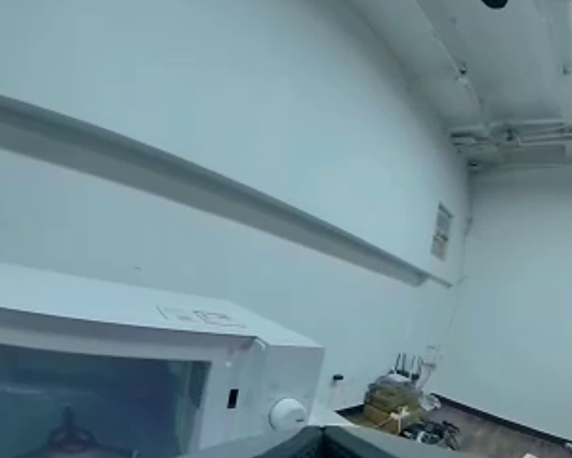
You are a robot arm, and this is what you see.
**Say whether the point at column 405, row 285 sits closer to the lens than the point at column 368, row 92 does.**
No.

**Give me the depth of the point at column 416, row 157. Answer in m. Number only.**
2.40

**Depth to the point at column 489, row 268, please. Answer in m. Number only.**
2.81

